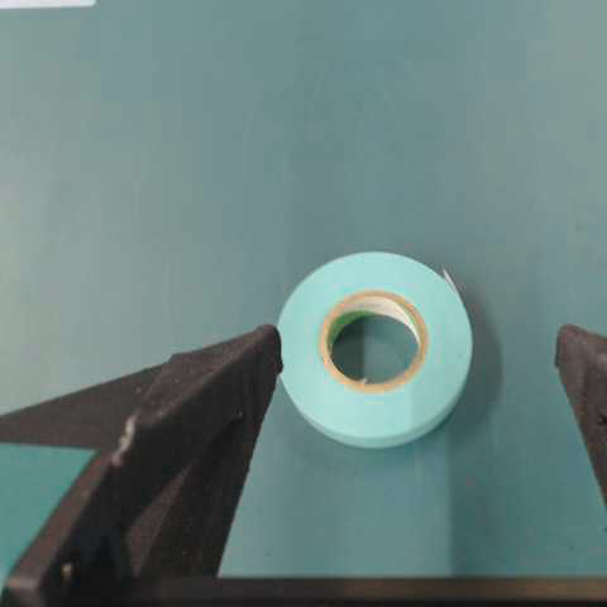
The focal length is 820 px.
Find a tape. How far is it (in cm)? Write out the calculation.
Pixel: (361, 414)
Opposite edges: (371, 253), (381, 447)
Span in the image = sqrt((381 - 371)^2 + (447 - 253)^2) = 194 px
Actual span: about 5.5 cm
Distance = focal length * actual span / span in the image = 820 * 5.5 / 194 = 23.2 cm
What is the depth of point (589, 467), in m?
0.22
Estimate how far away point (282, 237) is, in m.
0.25
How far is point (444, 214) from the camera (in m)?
0.25
